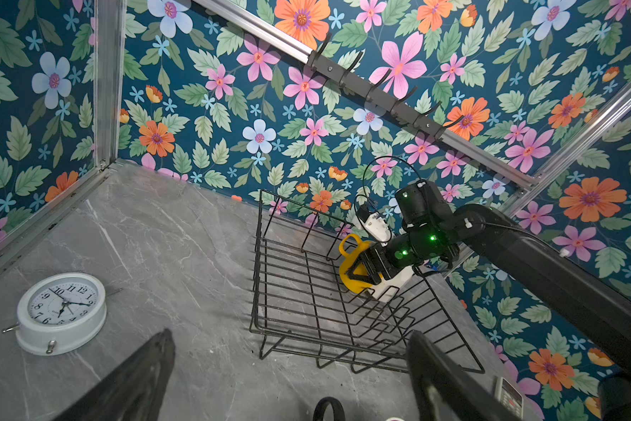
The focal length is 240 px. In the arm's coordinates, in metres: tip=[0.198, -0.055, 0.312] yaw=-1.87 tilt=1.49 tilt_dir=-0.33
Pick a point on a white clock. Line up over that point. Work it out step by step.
White clock: pixel (61, 311)
Going straight down, the gripper lands: below the picture
Offset right in the picture ≈ -0.187 m
Offset up in the picture ≈ 0.140 m
Picture right, in the arm's axes = (cos(yaw), sin(yaw)) = (cos(-1.87), sin(-1.87)) = (-0.295, -0.956)
Picture up, in the arm's axes = (-sin(yaw), cos(yaw)) = (0.956, -0.295)
Move = offset right × picture right + offset up × picture up = -0.187 × (-0.295, -0.956) + 0.140 × (0.956, -0.295) = (0.189, 0.137) m
Goal = tip + move = (0.198, -0.055) + (0.189, 0.137) = (0.387, 0.082) m
Length of the move = √(0.189² + 0.137²) = 0.233 m
Lined up to begin with (within 0.02 m)? 0.233 ≥ 0.02, so no
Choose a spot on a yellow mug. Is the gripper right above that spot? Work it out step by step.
Yellow mug: pixel (347, 267)
Going straight down, the gripper lands: below the picture
Offset right in the picture ≈ 0.235 m
Offset up in the picture ≈ 0.328 m
Picture right, in the arm's axes = (cos(yaw), sin(yaw)) = (cos(-1.87), sin(-1.87)) = (-0.295, -0.956)
Picture up, in the arm's axes = (-sin(yaw), cos(yaw)) = (0.956, -0.295)
Move = offset right × picture right + offset up × picture up = 0.235 × (-0.295, -0.956) + 0.328 × (0.956, -0.295) = (0.244, -0.321) m
Goal = tip + move = (0.198, -0.055) + (0.244, -0.321) = (0.442, -0.376) m
Length of the move = √(0.244² + (-0.321)²) = 0.403 m
Lined up (within 0.02 m)? 0.403 ≥ 0.02, so no
